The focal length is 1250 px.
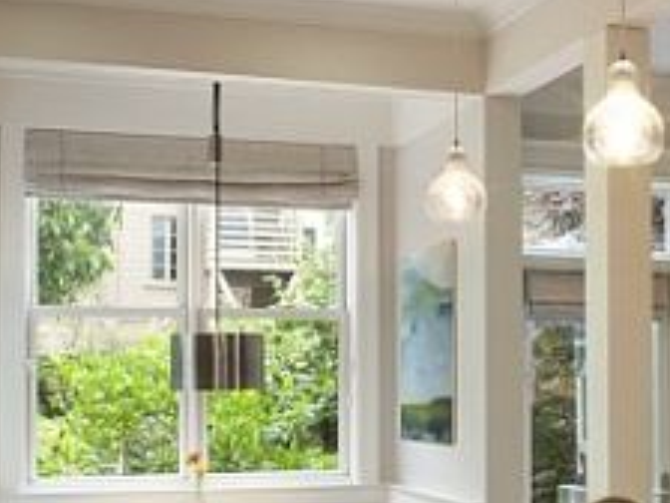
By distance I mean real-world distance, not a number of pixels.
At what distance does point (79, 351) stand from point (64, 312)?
20 cm

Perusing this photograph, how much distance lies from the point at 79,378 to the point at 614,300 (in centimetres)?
294

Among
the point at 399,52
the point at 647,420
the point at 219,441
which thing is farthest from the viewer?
the point at 219,441

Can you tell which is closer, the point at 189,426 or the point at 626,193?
the point at 626,193

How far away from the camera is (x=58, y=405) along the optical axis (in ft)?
20.2

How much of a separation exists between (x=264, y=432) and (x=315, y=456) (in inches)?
11.8

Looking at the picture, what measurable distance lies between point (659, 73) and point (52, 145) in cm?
306

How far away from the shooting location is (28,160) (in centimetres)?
612

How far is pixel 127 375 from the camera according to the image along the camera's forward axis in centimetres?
628

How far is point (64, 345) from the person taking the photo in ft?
20.4

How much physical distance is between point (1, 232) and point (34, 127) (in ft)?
1.72

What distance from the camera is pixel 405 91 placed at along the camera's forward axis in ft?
17.7

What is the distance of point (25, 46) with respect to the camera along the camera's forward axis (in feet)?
16.5

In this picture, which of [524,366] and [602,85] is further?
[524,366]

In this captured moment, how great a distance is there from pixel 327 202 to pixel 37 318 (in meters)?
1.56

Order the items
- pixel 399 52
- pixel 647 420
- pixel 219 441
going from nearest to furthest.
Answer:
pixel 647 420 < pixel 399 52 < pixel 219 441

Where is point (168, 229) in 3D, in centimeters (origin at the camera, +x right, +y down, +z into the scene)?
(-83, -10, 641)

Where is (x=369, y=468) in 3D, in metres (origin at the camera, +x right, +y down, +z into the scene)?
(0.18, 1.12, 6.39)

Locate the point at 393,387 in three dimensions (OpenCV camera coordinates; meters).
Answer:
(0.30, 0.71, 6.45)

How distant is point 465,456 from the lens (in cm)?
546

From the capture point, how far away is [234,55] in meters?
5.23

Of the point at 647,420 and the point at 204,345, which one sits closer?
the point at 647,420

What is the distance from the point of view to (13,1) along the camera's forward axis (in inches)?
198
